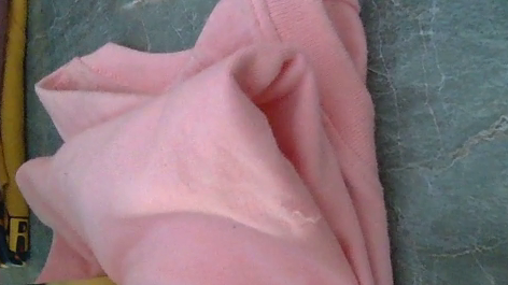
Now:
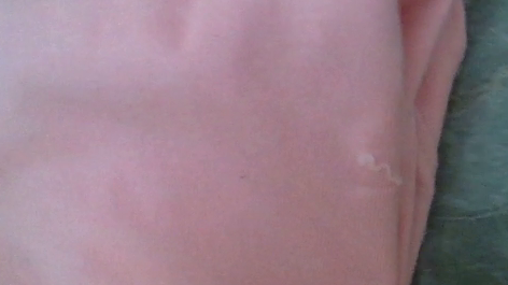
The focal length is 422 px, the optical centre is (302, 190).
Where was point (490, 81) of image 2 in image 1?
[462, 146]
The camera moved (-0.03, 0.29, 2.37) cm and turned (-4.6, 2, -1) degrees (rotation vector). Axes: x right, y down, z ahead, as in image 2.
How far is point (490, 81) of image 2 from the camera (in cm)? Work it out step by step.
In image 1: (462, 146)
Lens distortion: small
Corrected for the turn = (462, 146) rotated by (4.6, -2, 1) degrees = (448, 115)
Shift in x = 448 - 490 = -42 px
Pixels from centre = 448 - 302 = 146 px
Depth = (focal length × move right - pixels from centre × move ahead) / shift = (422 × (-0.03) - 146 × 2.37) / (-42) = (-12.66 - 346.02) / (-42) = -358.68 / (-42) = 8.5 cm
